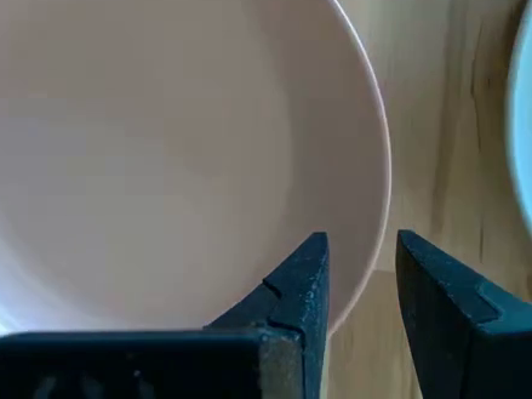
Relative to the gripper, where exactly is the pink plate at <137, 131>: left/right, above/below, ahead/behind, in inches?
Left by 3.5 in, up by 0.7 in, forward by 2.5 in
